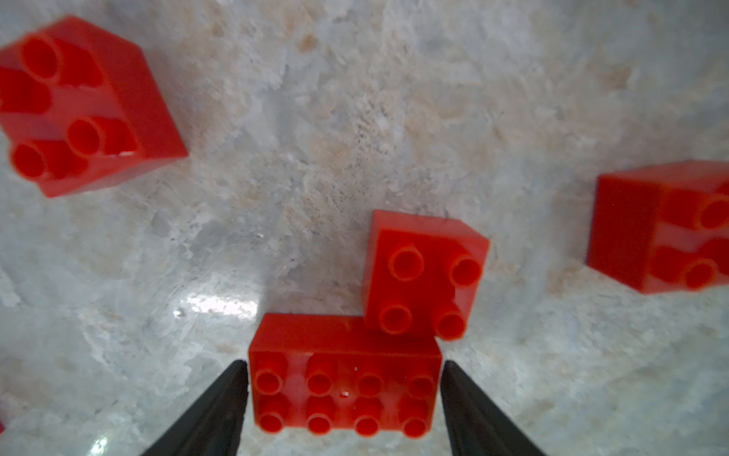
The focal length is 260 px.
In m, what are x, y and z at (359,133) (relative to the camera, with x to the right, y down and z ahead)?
(0.003, -0.029, 0.083)

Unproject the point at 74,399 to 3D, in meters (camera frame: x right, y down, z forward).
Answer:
(-0.122, 0.071, 0.114)

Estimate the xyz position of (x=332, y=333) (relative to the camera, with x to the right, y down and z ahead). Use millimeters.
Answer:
(-6, 35, 91)

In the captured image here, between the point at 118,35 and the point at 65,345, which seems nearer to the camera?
the point at 118,35

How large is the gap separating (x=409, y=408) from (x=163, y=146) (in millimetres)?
109

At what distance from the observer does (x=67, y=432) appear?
119 millimetres

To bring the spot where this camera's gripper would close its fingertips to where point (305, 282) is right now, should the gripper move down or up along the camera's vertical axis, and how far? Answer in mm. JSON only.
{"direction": "up", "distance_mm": 31}

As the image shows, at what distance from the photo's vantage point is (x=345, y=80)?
0.257 feet

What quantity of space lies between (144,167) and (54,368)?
0.339 ft

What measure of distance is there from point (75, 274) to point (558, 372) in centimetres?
19.9

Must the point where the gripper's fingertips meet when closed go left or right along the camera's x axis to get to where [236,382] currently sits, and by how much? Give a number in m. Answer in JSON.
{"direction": "left", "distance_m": 0.038}

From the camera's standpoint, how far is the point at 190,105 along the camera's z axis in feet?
0.26

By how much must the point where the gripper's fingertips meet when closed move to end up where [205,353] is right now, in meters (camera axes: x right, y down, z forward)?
(-0.061, -0.002, 0.012)

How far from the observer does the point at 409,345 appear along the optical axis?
8.6cm

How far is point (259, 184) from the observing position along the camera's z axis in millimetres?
87

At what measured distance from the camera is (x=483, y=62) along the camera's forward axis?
0.253 feet

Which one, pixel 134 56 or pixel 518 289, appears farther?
pixel 518 289

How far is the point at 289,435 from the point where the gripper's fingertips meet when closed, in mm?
54

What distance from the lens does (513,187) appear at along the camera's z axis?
0.287ft

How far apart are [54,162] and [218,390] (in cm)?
7.3

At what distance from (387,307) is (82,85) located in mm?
94

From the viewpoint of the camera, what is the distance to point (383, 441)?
12.1 centimetres

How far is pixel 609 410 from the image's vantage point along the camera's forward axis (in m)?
0.12
